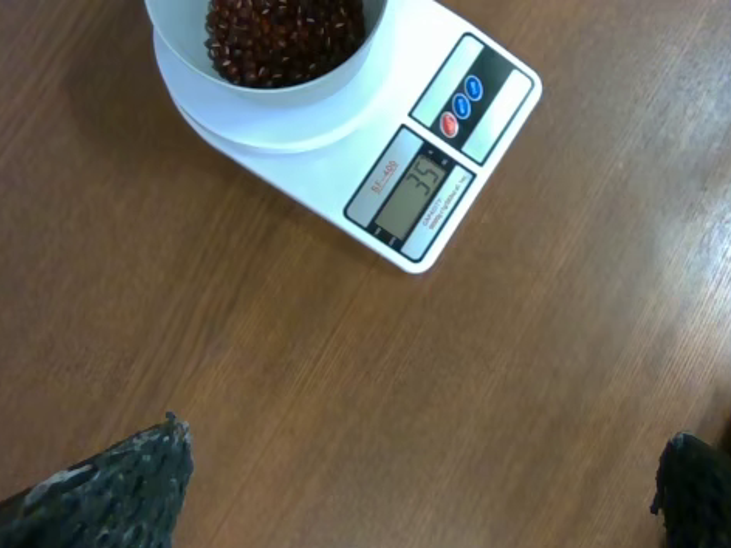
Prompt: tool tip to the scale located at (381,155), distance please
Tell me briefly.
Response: The distance from the fingertips to the scale located at (381,155) is 23.8 centimeters.

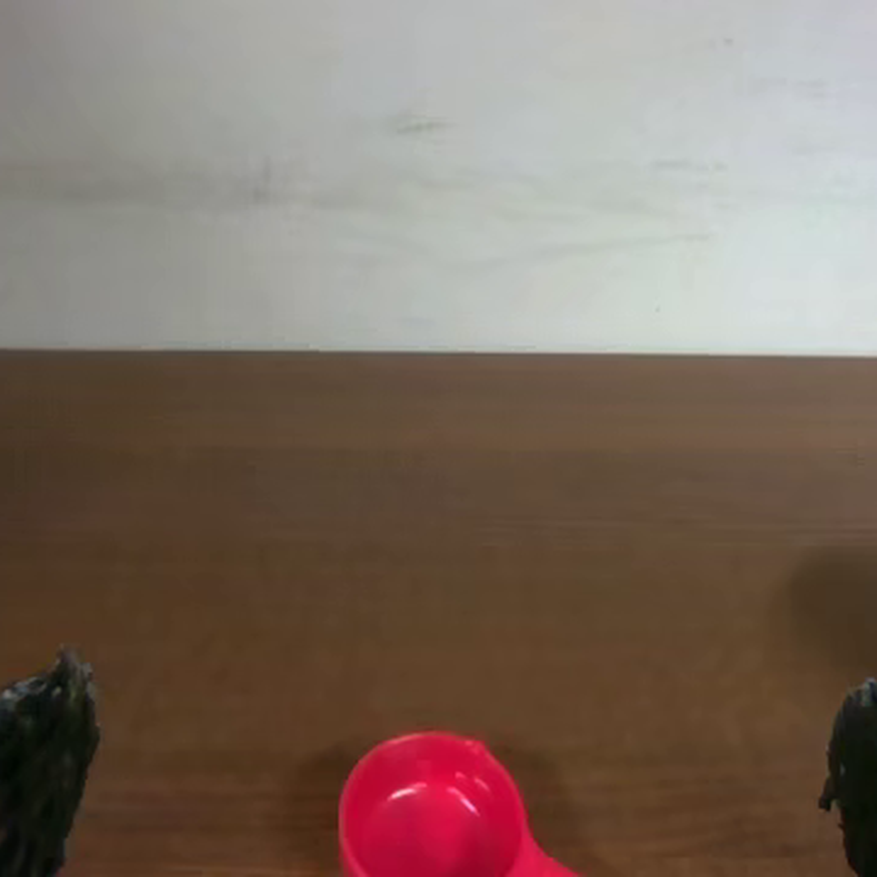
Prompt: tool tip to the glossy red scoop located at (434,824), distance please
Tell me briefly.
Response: The distance from the fingertips to the glossy red scoop located at (434,824) is 19.6 centimeters.

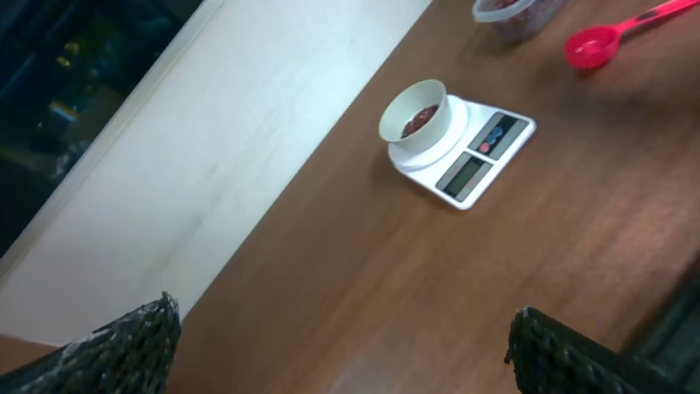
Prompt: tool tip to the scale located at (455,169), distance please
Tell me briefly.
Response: The distance from the fingertips to the scale located at (455,169) is 44.8 centimeters.

